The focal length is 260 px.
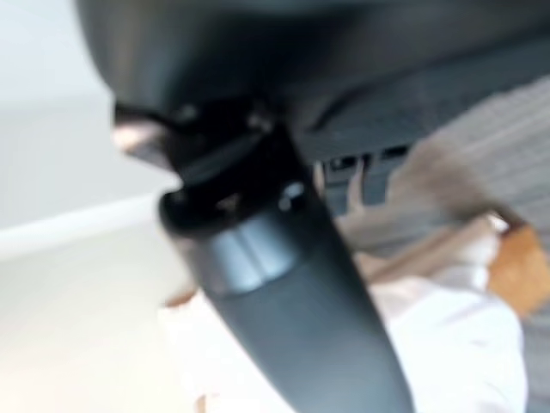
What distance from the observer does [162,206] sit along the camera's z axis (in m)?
0.071

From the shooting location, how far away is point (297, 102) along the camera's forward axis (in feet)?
0.200

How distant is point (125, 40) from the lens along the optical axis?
0.045 m

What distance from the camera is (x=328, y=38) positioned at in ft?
0.145

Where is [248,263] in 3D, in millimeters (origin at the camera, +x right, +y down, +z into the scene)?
(-6, 12, 66)

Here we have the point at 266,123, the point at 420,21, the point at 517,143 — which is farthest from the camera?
the point at 517,143

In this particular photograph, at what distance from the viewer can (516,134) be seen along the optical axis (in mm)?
579

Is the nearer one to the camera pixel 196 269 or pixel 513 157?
pixel 196 269

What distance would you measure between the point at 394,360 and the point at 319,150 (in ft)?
0.255

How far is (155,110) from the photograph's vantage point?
0.060 metres

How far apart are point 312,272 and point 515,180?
2.525 ft

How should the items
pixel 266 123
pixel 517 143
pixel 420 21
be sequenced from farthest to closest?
pixel 517 143, pixel 266 123, pixel 420 21

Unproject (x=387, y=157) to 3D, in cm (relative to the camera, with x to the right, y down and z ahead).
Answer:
(5.2, -2.7, 12.0)

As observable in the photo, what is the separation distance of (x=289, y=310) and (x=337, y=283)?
0.016 m

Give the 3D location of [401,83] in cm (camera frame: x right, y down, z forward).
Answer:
(2.8, -2.9, 5.7)

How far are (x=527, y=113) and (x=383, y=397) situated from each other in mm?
741

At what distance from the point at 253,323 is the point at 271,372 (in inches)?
0.77

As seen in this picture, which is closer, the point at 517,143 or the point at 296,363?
the point at 296,363

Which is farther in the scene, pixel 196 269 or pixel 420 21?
pixel 196 269

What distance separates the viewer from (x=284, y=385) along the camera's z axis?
0.262 ft

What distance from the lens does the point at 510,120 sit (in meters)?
0.580

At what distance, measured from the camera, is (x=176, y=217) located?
0.068 meters
